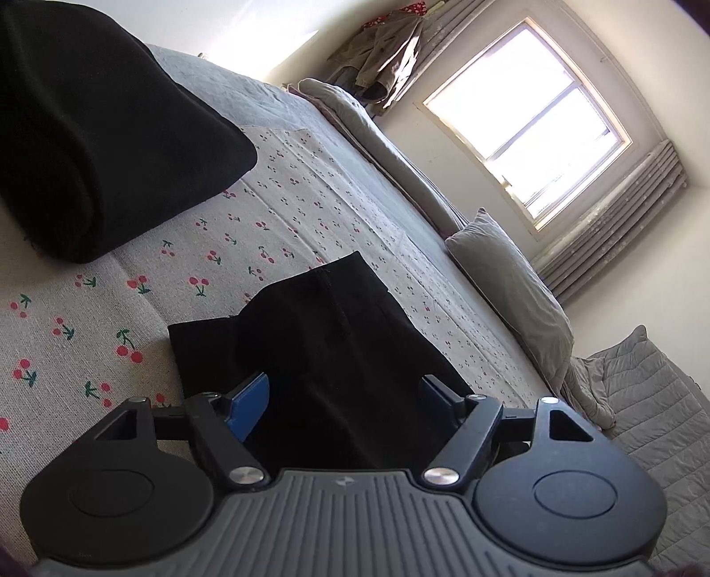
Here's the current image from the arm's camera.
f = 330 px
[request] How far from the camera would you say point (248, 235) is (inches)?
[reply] 10.4 in
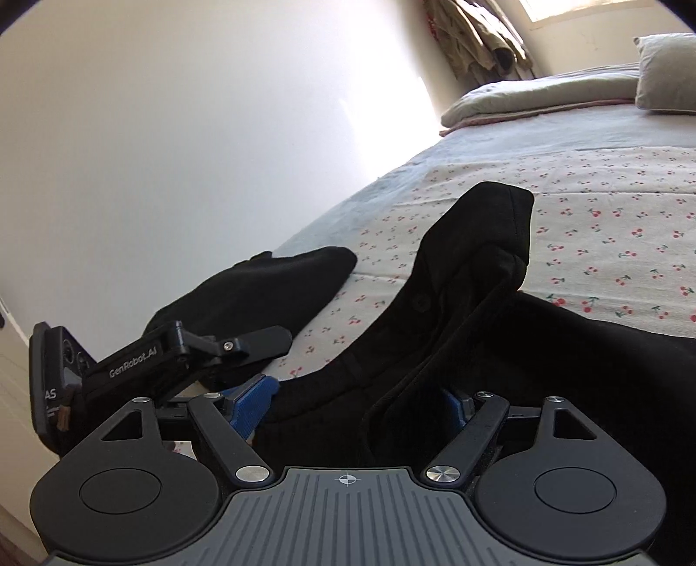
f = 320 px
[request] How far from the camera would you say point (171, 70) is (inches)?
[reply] 36.6 in
